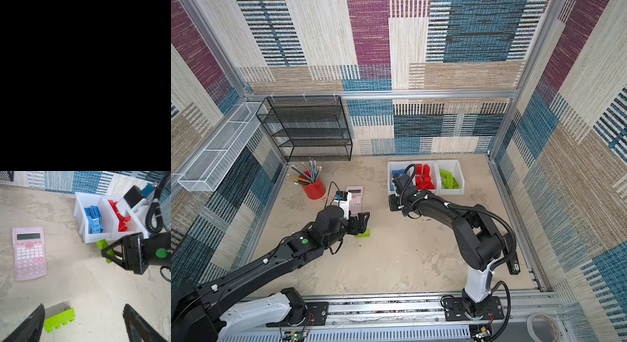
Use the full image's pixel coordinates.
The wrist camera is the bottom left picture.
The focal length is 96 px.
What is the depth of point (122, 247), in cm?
19.4
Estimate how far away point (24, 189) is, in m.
0.406
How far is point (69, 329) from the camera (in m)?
0.223
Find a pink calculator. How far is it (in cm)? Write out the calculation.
Position in the image: (29, 252)
Edge pixels: (27, 227), (31, 279)
Size in the image = √((31 - 27)² + (279 - 227)²) = 52 px
Physical size ≈ 15.2 cm
Distance from the camera = focal length × physical size / size in the image = 96 × 15.2 / 52 = 28.1 cm
